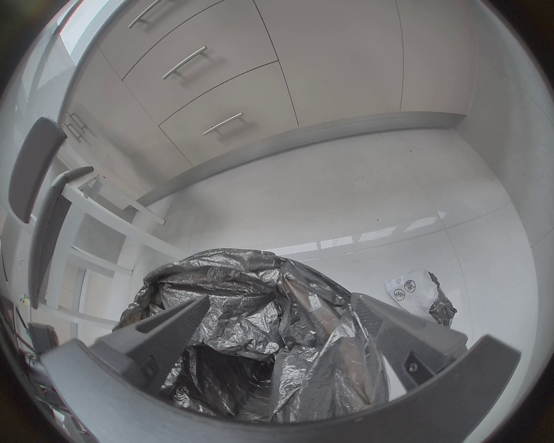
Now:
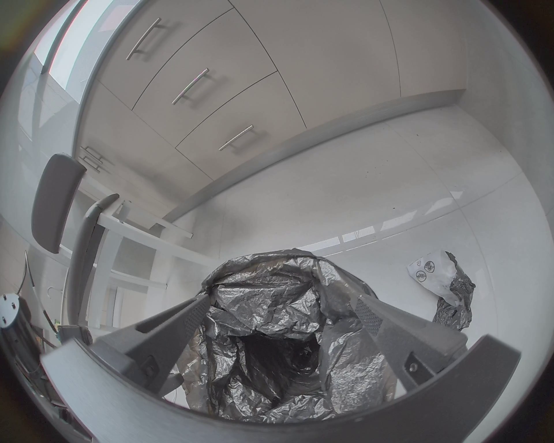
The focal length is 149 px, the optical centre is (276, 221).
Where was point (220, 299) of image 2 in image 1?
[165, 300]
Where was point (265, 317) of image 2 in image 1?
[215, 329]
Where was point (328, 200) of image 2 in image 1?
[310, 203]
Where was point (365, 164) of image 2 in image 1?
[353, 172]
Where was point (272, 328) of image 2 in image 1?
[222, 344]
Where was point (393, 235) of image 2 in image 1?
[372, 248]
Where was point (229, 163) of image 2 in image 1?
[212, 151]
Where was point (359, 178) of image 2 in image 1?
[345, 185]
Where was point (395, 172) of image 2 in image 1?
[382, 184]
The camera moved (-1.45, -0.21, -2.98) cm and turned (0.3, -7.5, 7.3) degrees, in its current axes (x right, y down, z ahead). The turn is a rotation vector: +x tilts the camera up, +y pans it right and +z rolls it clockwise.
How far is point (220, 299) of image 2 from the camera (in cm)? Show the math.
In image 1: (165, 300)
Lens distortion: too large to triangulate
Estimated depth ≈ 15.9 cm
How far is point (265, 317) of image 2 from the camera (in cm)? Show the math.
In image 1: (215, 329)
Lens distortion: too large to triangulate
Estimated depth ≈ 13.5 cm
